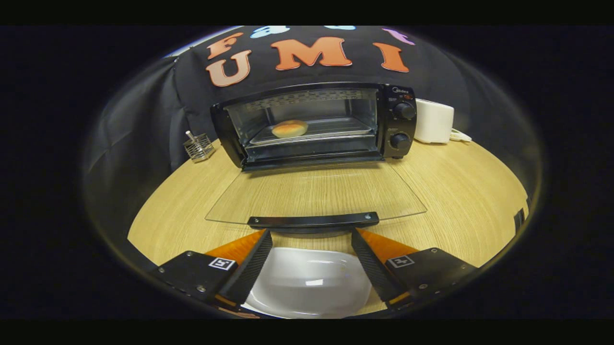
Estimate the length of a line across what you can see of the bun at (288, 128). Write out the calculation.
Physical span ~ 7.3 cm
Endpoints: (271, 131), (308, 126)
Span in the image = sqrt((308 - 271)**2 + (131 - 126)**2) = 37 px
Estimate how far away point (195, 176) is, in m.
0.381
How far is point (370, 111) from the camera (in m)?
0.251
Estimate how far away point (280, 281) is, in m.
0.124
